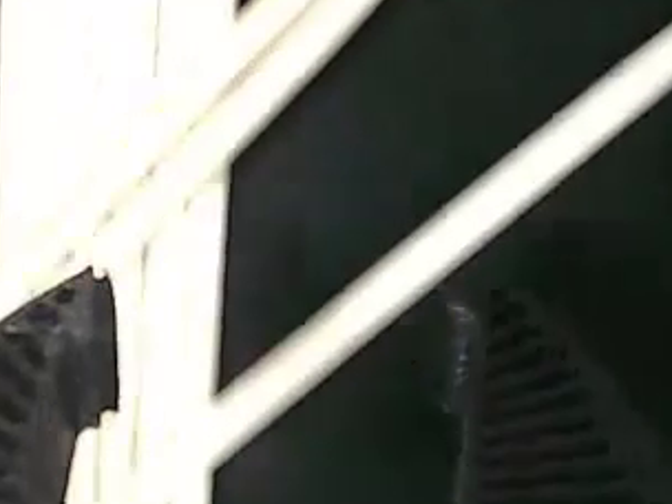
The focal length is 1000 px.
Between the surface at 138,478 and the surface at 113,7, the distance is 7.5 centimetres.
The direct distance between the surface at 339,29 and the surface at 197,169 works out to 3.0 centimetres.
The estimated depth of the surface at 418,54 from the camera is 14.9 centimetres.
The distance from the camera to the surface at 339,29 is 14.5 centimetres.
